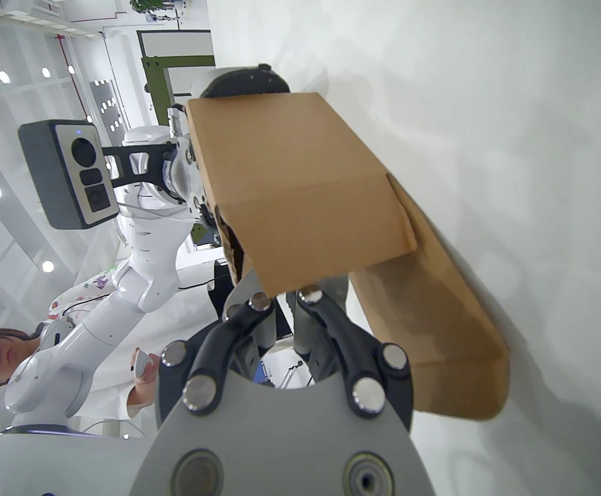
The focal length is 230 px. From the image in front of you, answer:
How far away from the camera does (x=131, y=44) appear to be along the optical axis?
455.4 centimetres

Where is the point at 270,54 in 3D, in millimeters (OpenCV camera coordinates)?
(-22, -165, 193)

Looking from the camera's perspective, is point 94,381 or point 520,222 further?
point 94,381

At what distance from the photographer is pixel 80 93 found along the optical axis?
16.334ft

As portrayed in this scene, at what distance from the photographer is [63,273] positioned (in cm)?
451.5

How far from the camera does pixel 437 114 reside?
77mm

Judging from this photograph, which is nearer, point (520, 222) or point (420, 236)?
point (520, 222)

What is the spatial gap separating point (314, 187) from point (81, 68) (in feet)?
25.937

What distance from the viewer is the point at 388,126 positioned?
0.325ft

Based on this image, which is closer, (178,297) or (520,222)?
(520,222)

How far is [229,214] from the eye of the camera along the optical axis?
8.9cm

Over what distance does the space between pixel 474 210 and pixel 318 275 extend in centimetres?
6.0

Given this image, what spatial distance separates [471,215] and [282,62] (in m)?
0.183

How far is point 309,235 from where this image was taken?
9.4cm

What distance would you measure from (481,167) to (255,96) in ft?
0.416

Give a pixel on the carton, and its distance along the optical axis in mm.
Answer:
(291, 187), 98 mm

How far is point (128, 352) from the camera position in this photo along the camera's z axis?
69.6 cm

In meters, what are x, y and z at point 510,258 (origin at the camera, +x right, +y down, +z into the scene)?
(0.068, 0.007, 0.066)
